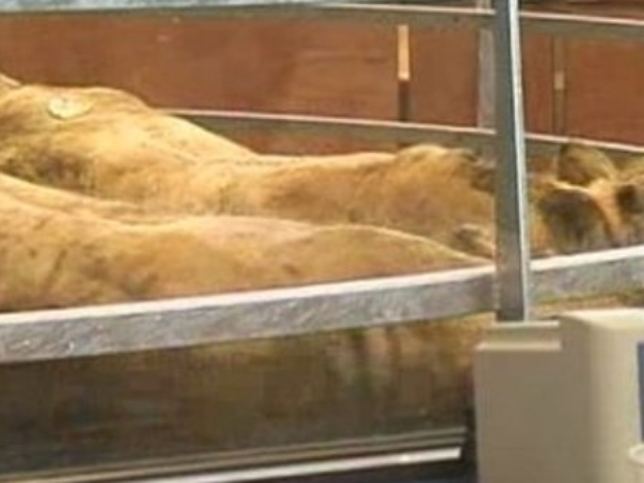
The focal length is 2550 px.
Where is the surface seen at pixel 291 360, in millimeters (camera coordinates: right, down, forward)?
(-25, 98, 2109)

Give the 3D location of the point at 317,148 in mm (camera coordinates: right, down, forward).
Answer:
(-9, -174, 4756)

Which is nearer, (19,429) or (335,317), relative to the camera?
(335,317)

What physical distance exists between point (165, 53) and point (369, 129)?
1.54 meters

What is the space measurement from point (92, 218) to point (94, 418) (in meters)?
0.24

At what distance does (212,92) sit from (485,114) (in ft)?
5.57

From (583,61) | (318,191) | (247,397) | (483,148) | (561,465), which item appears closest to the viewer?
(561,465)

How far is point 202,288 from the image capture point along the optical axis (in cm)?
217

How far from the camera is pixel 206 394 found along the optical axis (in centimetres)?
216

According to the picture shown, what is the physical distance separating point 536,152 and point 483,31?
0.96 ft

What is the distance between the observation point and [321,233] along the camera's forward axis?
7.17ft

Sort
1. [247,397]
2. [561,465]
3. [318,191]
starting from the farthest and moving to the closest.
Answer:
[318,191], [247,397], [561,465]

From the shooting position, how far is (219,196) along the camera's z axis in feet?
9.56

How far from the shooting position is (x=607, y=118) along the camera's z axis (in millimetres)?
5161

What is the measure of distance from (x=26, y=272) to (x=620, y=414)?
1.07m

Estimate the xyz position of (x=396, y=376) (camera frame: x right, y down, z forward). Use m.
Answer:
(0.06, 0.11, 2.06)

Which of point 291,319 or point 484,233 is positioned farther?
point 484,233

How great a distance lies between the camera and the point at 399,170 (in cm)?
271

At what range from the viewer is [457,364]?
2.05 meters

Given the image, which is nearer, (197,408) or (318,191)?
(197,408)

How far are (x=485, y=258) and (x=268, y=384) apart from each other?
213 millimetres

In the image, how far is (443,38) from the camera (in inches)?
212

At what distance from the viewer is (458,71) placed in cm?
546
